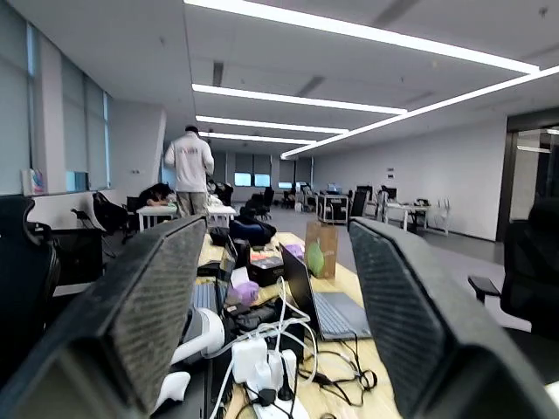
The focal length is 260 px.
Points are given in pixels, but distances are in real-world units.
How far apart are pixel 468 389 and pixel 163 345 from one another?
0.221 ft

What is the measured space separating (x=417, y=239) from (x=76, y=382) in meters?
0.080

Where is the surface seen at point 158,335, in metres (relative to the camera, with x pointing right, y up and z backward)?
(-0.030, -0.030, -0.066)

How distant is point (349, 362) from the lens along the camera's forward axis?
2.225ft

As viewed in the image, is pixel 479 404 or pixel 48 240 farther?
pixel 48 240

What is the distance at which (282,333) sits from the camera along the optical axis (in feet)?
2.380

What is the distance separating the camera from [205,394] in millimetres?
551

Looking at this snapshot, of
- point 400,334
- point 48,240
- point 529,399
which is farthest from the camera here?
point 48,240

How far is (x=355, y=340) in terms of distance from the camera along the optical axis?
76.4 centimetres

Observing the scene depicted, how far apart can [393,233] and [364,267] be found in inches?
0.66

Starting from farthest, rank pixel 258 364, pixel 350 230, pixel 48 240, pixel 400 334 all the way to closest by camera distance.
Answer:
pixel 48 240, pixel 258 364, pixel 350 230, pixel 400 334

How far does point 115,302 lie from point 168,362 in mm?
29

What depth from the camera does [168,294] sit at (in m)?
0.071

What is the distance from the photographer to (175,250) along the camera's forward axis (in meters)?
0.076

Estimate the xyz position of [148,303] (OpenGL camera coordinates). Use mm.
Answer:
(-30, -20, -62)

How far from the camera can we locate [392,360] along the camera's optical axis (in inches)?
2.67

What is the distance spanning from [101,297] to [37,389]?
0.018 m

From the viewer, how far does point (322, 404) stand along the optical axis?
0.566 m

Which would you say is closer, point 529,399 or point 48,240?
point 529,399

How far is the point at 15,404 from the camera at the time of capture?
38 mm

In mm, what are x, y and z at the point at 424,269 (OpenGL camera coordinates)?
(34, -12, -61)

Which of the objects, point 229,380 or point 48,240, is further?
point 48,240
